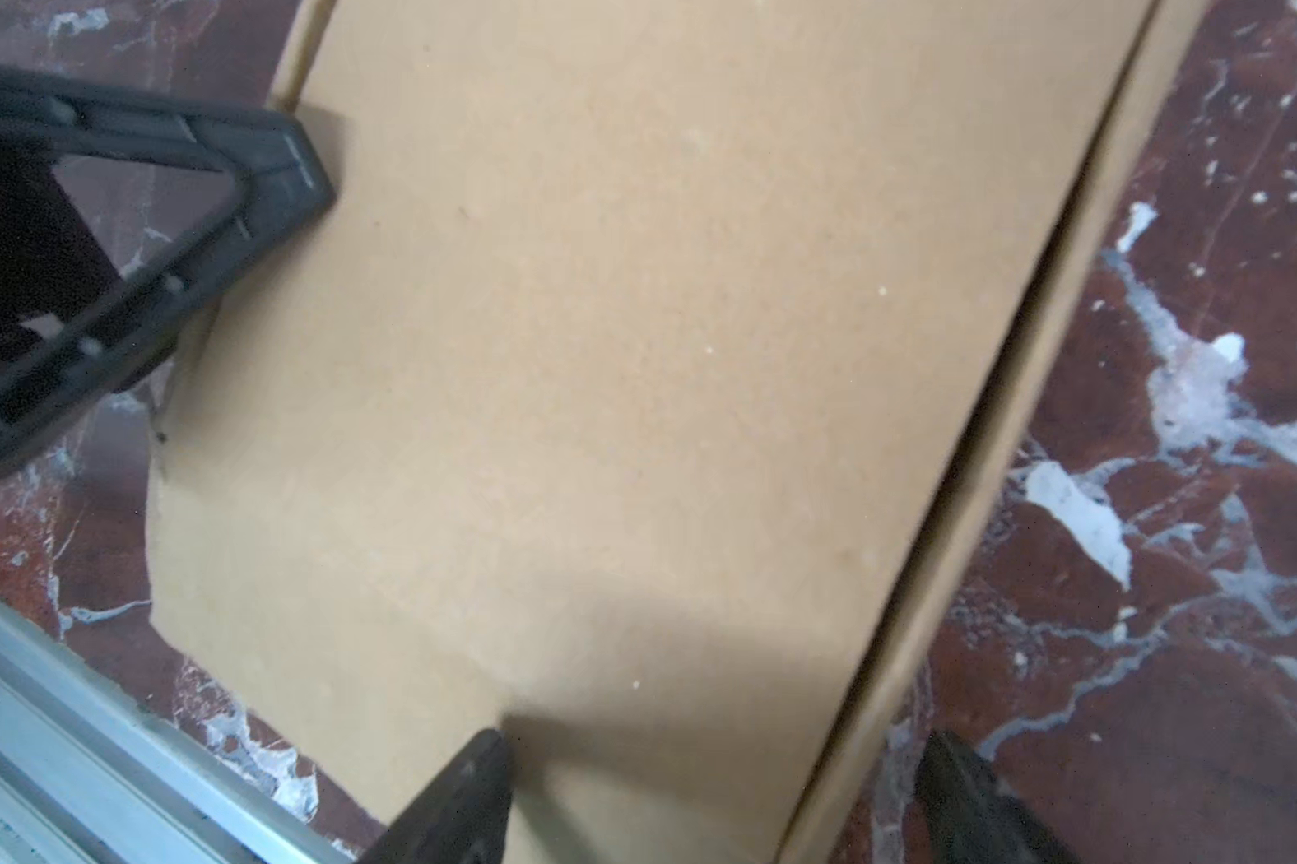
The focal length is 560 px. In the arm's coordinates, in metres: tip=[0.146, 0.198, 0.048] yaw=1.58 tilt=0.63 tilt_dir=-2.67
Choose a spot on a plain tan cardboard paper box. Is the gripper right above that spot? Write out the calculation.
Plain tan cardboard paper box: pixel (594, 428)
Spot straight below the gripper: (702, 755)
Offset right in the image ≈ -0.015 m
Offset up in the image ≈ 0.052 m
Image right, in the arm's axes = (cos(yaw), sin(yaw)) = (cos(1.58), sin(1.58)) = (-0.009, 1.000)
Image up, in the arm's axes = (-sin(yaw), cos(yaw)) = (-1.000, -0.009)
Move = offset right * image right + offset up * image up = -0.015 * (-0.009, 1.000) + 0.052 * (-1.000, -0.009) = (-0.052, -0.015) m
New position = tip + move = (0.146, 0.198) + (-0.052, -0.015) = (0.094, 0.183) m
Length of the move = sqrt((-0.052)^2 + (-0.015)^2) = 0.054 m
Lined up (within 0.02 m)? 0.054 >= 0.02, so no
